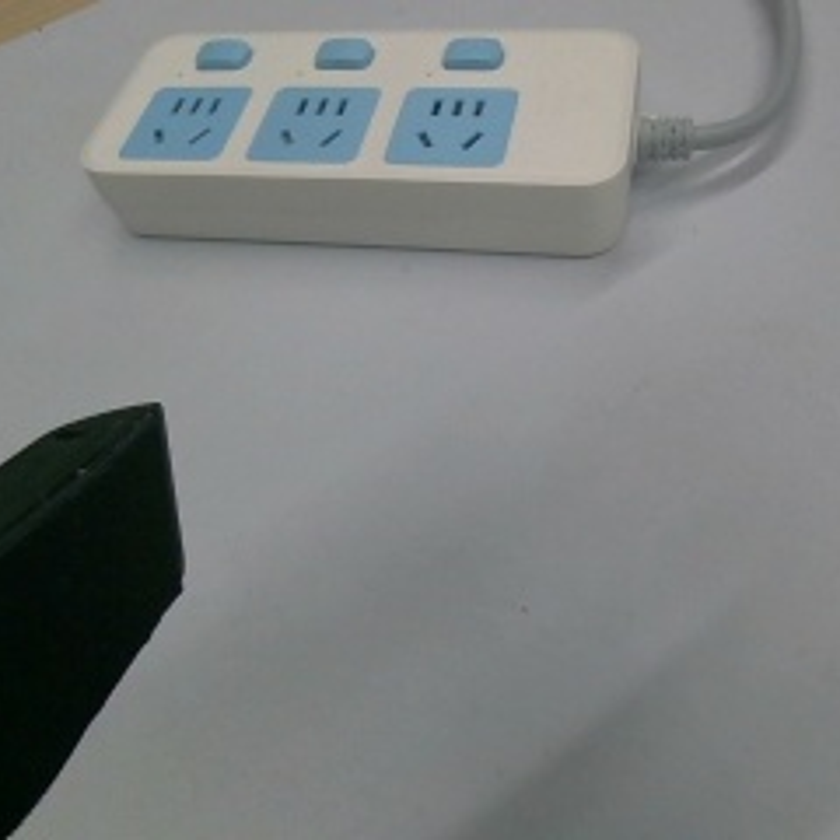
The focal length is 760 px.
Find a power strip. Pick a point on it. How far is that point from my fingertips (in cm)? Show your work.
Where the fingertips would meet: pixel (558, 434), depth ≈ 11.2 cm
Power strip: pixel (362, 138), depth ≈ 21.9 cm
Forward = object depth - fingertip depth = 21.9 - 11.2 = 10.7 cm
Right of the fingertips ≈ -4.7 cm
Down from the fingertips ≈ -8.3 cm
Total distance = √(forward² + right² + down²) = √(10.7² + (-4.7)² + (-8.3)²) = 14.3 cm
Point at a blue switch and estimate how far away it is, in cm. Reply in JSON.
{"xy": [477, 54], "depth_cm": 23.1}
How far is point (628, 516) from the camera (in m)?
0.182
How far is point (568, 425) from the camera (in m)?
0.196
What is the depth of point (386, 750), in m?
0.160
